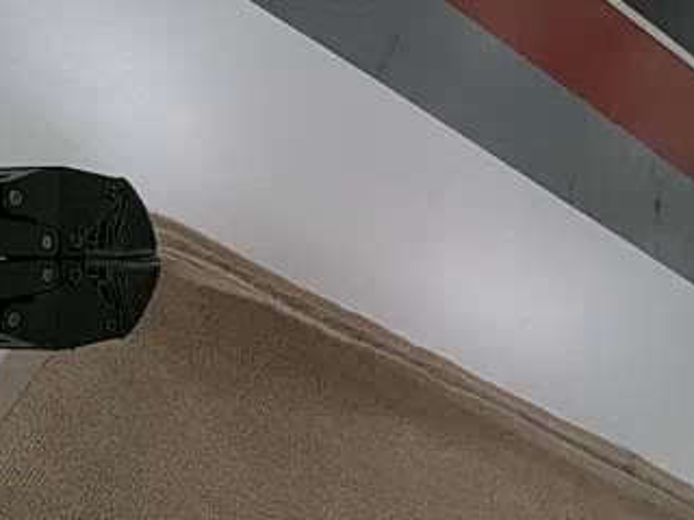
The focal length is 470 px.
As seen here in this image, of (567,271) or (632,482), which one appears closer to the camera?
(632,482)

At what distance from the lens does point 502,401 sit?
0.32 meters

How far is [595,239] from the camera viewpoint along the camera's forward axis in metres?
0.43

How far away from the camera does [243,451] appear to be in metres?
0.25

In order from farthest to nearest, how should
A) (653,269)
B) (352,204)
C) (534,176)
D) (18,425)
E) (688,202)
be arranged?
(688,202)
(534,176)
(653,269)
(352,204)
(18,425)

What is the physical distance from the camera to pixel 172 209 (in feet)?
0.89

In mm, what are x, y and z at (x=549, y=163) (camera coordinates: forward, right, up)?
(1807, 755, 362)

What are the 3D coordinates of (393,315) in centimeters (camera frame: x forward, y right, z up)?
(31.1, 3.0, -3.6)

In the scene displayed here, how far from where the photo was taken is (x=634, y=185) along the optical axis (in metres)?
1.99

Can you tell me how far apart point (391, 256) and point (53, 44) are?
0.836ft

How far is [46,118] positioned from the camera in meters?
0.26

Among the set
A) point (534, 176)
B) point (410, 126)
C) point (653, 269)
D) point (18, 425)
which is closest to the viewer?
point (18, 425)

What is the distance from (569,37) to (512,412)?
7.771 ft

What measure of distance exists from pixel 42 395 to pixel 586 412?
13.85 inches

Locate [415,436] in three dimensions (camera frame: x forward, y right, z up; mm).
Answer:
(295, 42, -110)

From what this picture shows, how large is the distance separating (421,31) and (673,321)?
1.63 m

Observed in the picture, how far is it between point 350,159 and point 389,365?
0.487 ft

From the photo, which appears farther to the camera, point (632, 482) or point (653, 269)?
point (653, 269)

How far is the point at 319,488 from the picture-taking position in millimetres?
260

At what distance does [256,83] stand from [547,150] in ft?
5.70

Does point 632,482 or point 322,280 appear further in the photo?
point 632,482

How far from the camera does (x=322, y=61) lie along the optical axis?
365 millimetres

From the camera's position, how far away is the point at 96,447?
221 millimetres
